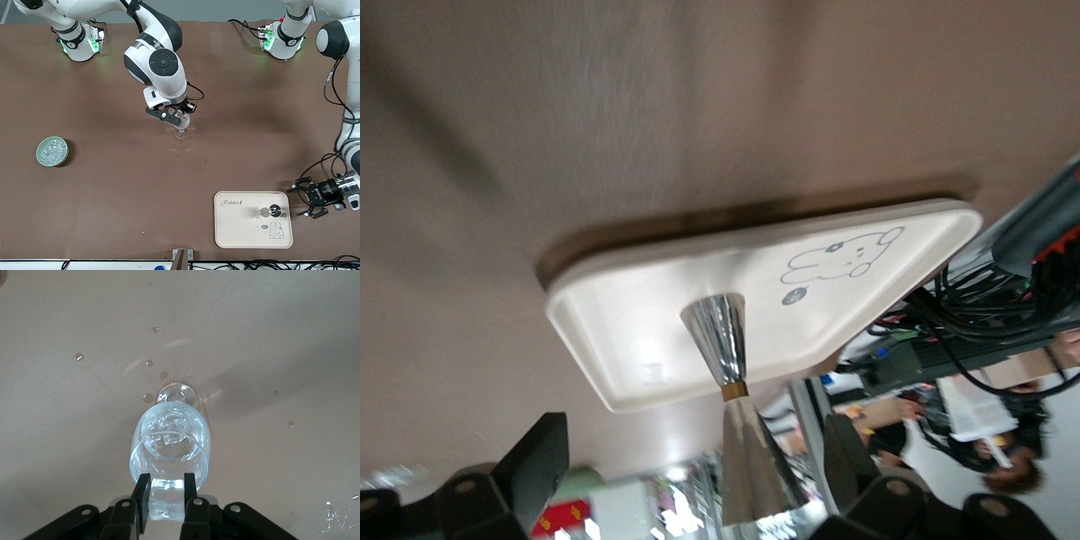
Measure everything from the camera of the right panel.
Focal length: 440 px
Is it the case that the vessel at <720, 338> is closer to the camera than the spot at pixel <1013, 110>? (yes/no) No
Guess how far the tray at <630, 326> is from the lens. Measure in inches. Looks like 10.1 in.
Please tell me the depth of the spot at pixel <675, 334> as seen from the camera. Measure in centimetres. About 29.3 cm from the camera.
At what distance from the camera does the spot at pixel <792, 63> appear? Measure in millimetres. It's roughly 119 mm from the lens.
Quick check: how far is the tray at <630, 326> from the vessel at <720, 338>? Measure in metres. Just about 0.055 m.
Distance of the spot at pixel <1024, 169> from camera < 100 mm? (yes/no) No
